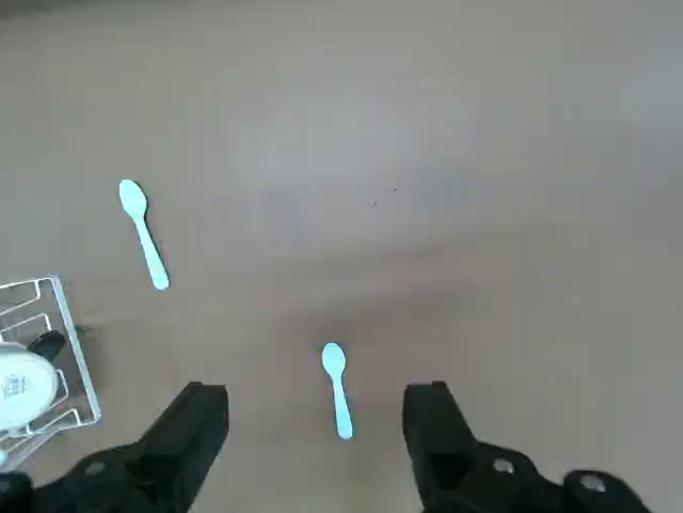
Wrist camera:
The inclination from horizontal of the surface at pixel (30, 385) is 39°.
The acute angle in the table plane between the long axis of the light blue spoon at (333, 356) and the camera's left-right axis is 84°.
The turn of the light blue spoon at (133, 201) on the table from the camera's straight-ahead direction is 18°.
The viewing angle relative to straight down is 9°.
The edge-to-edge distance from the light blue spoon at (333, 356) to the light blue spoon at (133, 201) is 0.24 m.
